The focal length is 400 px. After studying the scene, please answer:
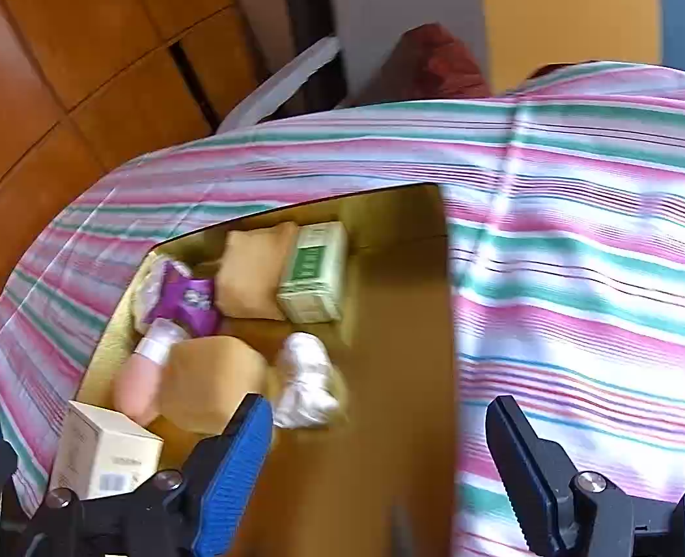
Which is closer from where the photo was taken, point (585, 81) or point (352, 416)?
point (352, 416)

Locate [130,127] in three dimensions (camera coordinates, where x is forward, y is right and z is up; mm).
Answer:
(951, -598, 422)

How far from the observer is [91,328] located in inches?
15.75

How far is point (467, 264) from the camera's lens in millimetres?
274

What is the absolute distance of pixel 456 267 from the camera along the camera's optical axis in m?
0.274

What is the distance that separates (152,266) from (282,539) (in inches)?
10.16

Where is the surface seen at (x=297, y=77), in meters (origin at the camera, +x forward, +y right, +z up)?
(0.799, -0.106, 0.442)

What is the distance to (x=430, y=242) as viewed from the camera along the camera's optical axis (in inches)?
11.47

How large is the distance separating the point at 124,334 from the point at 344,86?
893mm

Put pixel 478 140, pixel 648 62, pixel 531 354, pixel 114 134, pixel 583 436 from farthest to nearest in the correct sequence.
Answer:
pixel 114 134 > pixel 648 62 > pixel 478 140 > pixel 531 354 > pixel 583 436

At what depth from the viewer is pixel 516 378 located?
207mm

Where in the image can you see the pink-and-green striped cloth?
[609, 262]

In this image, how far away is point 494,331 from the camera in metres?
0.236

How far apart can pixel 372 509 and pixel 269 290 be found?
159 mm

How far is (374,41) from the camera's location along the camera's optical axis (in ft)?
2.801

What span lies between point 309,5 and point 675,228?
1048 mm

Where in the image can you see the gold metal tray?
[450,360]

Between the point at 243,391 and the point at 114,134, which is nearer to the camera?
the point at 243,391

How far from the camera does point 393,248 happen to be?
0.302 metres

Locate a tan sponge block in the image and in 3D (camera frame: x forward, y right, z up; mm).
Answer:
(212, 383), at (226, -79, -62)
